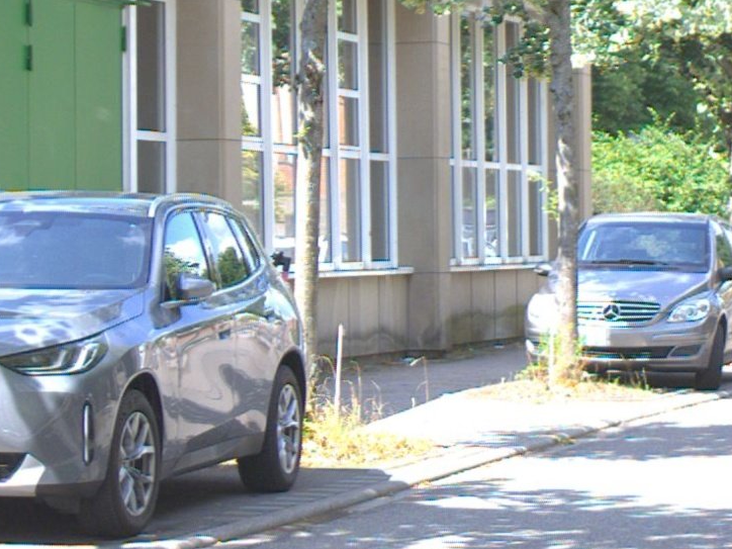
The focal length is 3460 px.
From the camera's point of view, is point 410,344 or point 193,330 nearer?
point 193,330

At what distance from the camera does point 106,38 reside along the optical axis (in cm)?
2810

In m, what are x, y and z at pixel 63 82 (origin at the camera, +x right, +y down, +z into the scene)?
(-2.37, -1.50, 27.06)

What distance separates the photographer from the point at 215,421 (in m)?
17.3

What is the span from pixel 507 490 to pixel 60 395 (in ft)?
15.4

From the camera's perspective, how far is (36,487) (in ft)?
52.1

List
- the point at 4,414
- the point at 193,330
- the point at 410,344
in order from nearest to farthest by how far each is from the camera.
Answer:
the point at 4,414
the point at 193,330
the point at 410,344

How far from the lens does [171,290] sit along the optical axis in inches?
686

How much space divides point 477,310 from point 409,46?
297 centimetres

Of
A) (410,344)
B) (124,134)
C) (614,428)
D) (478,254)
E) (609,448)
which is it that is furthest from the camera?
(478,254)

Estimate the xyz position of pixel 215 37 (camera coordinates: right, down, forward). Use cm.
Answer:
(-131, -206, 3027)

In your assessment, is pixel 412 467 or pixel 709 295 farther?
pixel 709 295

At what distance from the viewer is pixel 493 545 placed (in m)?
16.7

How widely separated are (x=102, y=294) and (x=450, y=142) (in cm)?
2076

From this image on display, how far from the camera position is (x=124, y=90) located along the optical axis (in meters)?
28.6

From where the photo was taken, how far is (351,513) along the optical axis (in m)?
18.5

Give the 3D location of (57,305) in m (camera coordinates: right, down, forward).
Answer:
(-1.50, 0.15, 16.84)

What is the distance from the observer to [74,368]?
15989 mm

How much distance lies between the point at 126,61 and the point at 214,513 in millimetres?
10998

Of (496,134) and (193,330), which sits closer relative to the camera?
(193,330)

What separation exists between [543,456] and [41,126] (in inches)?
228

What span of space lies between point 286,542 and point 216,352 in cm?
109

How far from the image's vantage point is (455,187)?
37633 millimetres
